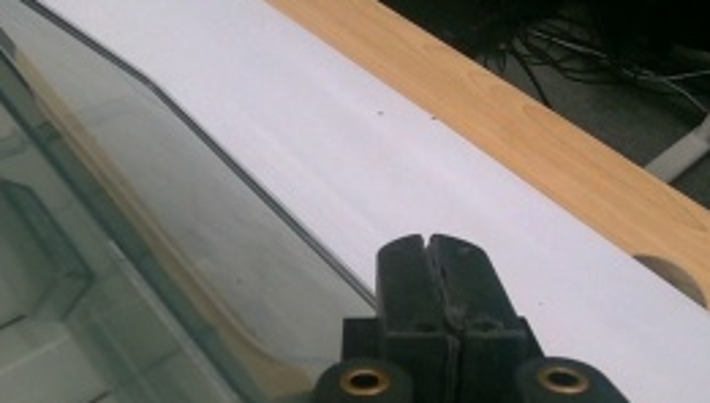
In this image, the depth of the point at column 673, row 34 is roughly 174.5 cm.
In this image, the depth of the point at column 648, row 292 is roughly 27.3 cm.
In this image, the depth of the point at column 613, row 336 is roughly 25.4 cm.
